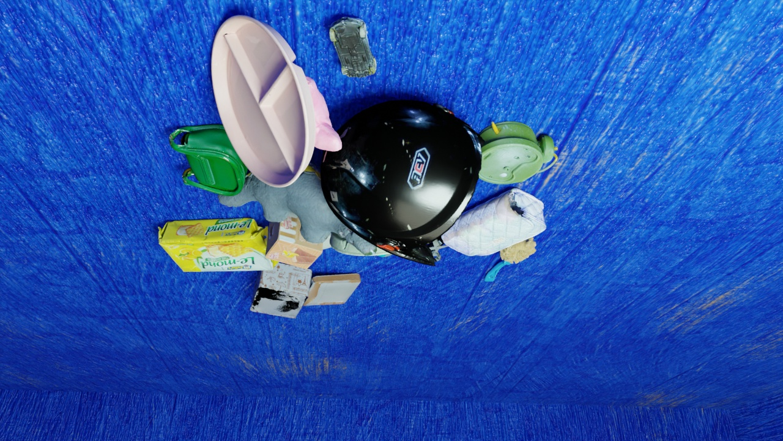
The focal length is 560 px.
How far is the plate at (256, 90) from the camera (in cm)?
76.0
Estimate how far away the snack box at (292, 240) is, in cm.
114.3
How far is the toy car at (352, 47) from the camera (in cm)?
76.7
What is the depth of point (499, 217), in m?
1.121
